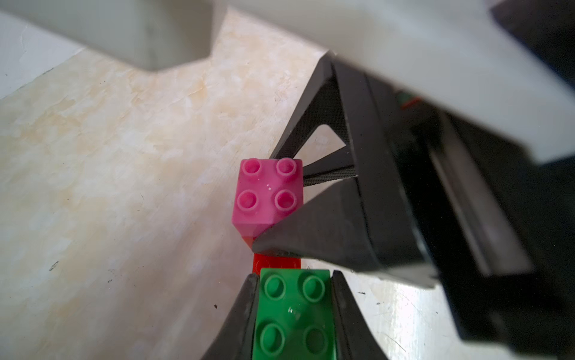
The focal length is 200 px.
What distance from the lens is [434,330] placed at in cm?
16.0

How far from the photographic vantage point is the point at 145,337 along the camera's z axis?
0.519 ft

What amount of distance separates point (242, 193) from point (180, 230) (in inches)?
5.90

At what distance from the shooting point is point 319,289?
82 millimetres

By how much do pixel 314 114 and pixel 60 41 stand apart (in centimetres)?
56.1

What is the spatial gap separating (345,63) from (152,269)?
0.22m

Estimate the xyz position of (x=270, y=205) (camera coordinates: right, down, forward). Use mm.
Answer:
(-8, 14, 90)

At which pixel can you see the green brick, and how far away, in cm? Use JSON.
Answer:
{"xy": [293, 315], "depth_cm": 7.3}

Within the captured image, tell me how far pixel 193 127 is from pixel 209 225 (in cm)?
13.5

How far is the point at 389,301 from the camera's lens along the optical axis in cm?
17.0

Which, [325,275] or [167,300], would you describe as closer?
[325,275]

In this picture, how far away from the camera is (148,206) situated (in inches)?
8.40

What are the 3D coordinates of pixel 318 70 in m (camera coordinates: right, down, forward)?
(0.012, -0.041, 0.085)

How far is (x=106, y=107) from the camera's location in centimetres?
29.0

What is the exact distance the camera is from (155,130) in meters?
0.27

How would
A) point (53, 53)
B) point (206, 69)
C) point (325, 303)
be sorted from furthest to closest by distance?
point (53, 53) → point (206, 69) → point (325, 303)

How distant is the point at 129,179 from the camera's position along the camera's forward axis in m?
0.23

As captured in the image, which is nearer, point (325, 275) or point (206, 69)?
point (325, 275)
